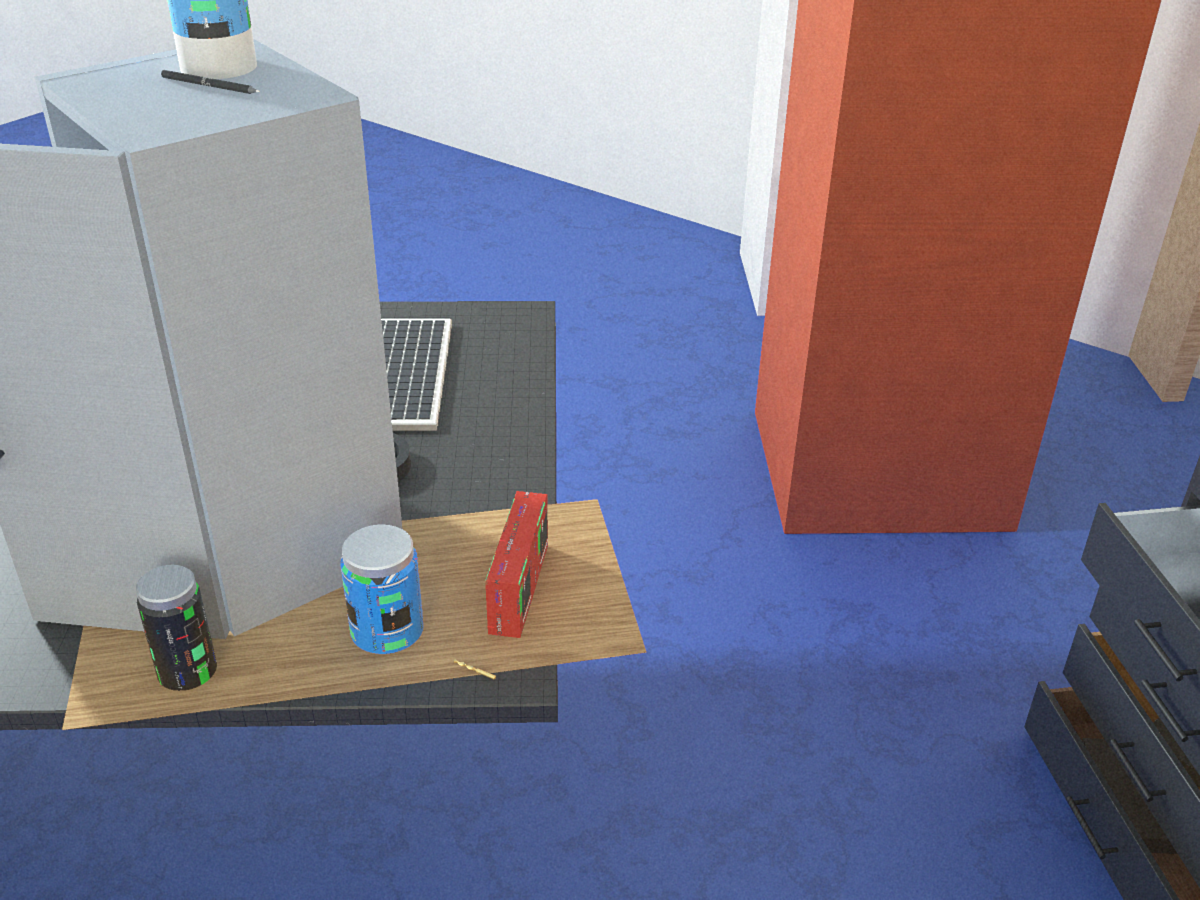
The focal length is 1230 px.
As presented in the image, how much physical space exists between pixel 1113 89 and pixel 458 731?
1.627m

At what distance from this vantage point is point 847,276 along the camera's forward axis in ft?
7.683

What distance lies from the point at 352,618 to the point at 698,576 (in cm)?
132.3

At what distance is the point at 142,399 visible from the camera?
3.973 ft

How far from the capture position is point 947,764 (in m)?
2.190

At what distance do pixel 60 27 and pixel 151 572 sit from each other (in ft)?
13.548

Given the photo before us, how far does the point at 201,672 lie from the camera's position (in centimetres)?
132.5

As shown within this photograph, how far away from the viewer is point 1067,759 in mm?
2098

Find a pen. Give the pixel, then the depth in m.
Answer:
(208, 82), 1.204 m

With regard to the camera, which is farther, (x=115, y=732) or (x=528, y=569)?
(x=115, y=732)

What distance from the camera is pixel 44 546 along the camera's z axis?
52.92 inches

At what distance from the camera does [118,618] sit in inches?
54.97

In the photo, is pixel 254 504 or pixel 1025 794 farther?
pixel 1025 794

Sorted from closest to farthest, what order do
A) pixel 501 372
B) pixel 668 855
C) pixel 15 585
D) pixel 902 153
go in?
pixel 15 585, pixel 501 372, pixel 668 855, pixel 902 153

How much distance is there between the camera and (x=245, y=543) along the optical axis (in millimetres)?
1350

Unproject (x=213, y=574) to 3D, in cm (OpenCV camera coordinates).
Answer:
(-42.4, 13.6, 134.6)

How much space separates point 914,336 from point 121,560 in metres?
1.611

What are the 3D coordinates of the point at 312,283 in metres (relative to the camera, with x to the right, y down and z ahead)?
(-0.292, -0.169, 1.248)
